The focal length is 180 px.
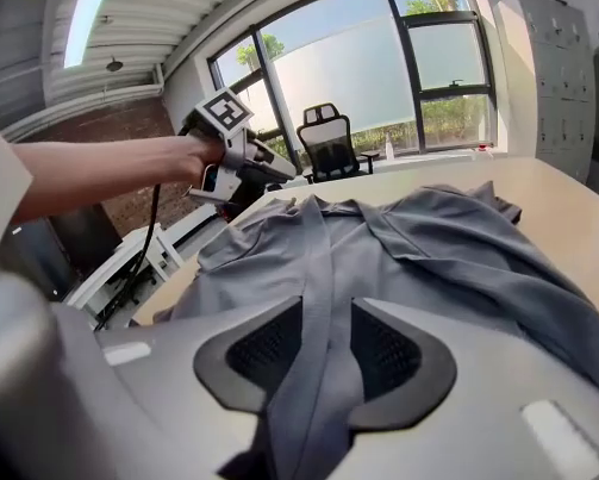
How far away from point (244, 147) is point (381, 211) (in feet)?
0.844

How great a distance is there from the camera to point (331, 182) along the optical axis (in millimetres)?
575

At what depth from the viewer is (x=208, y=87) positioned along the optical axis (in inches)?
76.89

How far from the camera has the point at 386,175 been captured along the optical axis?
1.563 feet

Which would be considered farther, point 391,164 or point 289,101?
point 289,101

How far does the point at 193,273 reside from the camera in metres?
0.407

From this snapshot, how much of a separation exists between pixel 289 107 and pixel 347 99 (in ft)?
2.483

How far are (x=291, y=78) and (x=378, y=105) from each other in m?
1.139

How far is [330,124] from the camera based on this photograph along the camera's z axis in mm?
1428

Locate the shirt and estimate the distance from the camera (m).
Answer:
[317, 267], 0.256 m

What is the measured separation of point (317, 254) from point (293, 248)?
5.8 cm

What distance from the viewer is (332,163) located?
1.582 metres

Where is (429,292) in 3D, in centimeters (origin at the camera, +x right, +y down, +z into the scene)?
(13.9, 6.3, 16.6)

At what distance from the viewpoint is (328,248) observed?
29.0cm

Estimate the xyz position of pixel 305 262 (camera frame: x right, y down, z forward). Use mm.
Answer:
(9, 35, 280)

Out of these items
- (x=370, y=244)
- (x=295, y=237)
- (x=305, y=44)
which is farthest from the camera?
(x=305, y=44)

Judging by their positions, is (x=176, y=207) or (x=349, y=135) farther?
(x=176, y=207)

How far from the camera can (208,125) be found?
0.198 meters
